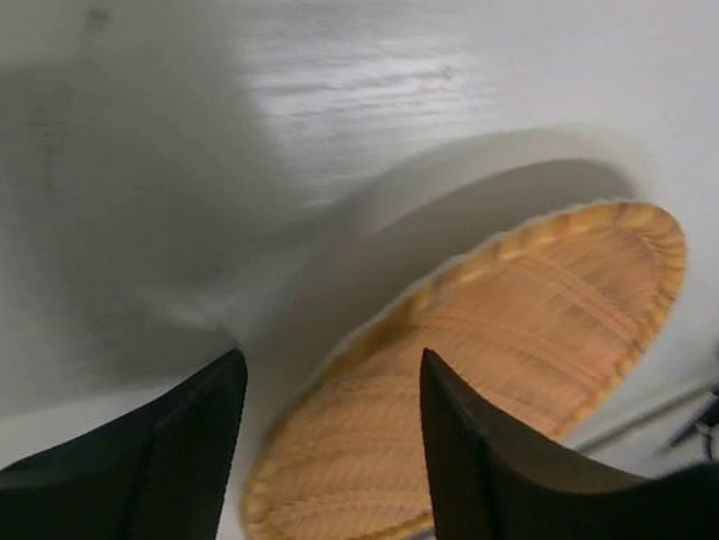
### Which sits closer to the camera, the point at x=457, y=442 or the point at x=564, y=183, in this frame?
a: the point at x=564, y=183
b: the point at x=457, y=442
b

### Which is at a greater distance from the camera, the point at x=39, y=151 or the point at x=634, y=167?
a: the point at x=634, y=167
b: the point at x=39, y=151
a

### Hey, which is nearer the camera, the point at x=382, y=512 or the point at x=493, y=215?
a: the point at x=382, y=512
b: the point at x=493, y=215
b

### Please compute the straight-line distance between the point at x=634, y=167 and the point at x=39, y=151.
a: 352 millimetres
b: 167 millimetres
b

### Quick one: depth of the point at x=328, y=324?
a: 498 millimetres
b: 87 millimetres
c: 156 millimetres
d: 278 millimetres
c

